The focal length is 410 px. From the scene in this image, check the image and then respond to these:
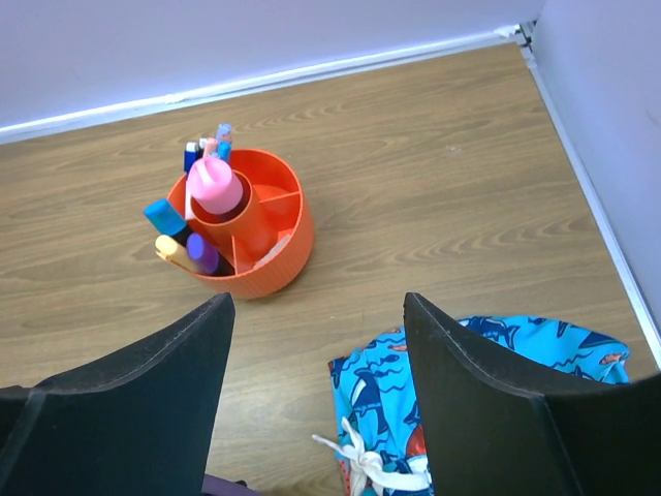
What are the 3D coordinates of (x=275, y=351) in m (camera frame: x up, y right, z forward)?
(-0.110, -0.063, 0.441)

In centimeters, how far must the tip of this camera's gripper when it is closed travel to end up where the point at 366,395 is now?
25.4

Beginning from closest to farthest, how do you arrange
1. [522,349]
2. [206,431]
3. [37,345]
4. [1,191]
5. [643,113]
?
[206,431] → [522,349] → [643,113] → [37,345] → [1,191]

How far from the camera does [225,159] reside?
40.4 centimetres

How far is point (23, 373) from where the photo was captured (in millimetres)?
473

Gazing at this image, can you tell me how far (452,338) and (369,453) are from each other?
0.293 m

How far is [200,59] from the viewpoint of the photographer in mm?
582

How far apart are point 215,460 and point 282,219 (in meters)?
0.256

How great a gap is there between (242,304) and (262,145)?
226 millimetres

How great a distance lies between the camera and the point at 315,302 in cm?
45.7

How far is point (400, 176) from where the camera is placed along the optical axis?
0.507 metres

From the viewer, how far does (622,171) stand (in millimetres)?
457

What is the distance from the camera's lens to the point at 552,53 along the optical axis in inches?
22.01

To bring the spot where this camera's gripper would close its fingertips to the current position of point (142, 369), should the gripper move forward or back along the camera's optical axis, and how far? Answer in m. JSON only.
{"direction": "back", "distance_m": 0.067}

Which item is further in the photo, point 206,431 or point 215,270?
point 215,270

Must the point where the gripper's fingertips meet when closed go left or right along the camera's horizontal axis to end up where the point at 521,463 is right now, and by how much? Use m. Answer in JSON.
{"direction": "right", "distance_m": 0.035}

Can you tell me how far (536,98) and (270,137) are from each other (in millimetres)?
358

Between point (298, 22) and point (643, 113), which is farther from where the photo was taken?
point (298, 22)

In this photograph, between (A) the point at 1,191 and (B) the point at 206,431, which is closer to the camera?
(B) the point at 206,431

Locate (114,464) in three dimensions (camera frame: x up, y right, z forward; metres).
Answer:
(-0.037, -0.038, 0.069)

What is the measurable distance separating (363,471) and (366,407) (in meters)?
0.053

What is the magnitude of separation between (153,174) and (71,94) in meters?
0.201

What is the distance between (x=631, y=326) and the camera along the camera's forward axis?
399 mm

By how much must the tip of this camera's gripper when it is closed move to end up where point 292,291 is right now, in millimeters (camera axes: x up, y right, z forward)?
(-28, -40, 317)

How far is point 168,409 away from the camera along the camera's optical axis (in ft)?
0.300

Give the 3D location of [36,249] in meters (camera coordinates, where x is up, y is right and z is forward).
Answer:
(0.001, -0.402, 0.543)

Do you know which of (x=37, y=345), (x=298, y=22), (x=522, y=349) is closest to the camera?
(x=522, y=349)
